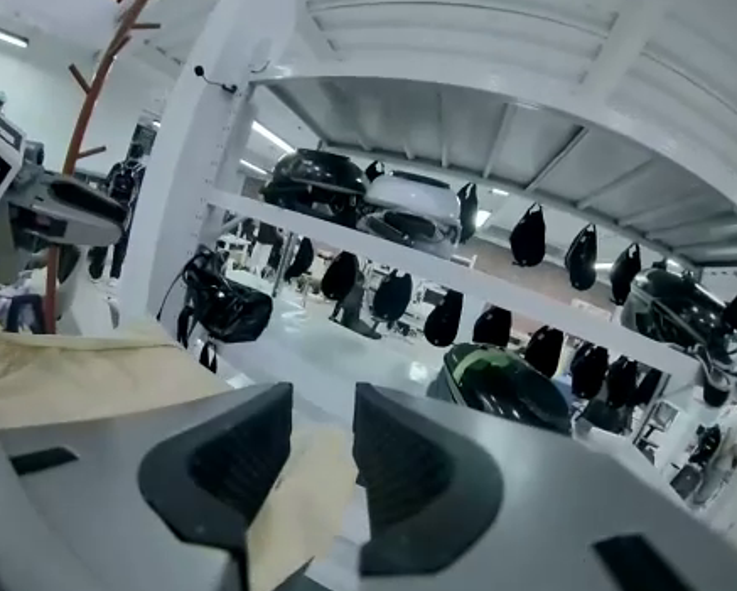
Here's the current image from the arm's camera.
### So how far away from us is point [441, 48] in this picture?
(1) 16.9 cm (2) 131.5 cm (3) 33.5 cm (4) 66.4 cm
(2) 131.5 cm

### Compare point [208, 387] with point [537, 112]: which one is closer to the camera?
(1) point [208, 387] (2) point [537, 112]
(1) point [208, 387]

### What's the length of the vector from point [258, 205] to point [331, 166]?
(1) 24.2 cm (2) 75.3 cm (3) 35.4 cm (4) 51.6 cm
(1) 24.2 cm

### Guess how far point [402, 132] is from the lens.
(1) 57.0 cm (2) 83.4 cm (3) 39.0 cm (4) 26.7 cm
(2) 83.4 cm

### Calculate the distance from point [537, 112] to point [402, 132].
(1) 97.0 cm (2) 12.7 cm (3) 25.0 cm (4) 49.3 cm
(4) 49.3 cm

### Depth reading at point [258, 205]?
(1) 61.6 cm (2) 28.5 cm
(1) 61.6 cm

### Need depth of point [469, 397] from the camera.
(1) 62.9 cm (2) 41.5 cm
(1) 62.9 cm

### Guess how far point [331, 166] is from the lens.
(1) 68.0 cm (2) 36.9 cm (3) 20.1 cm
(1) 68.0 cm

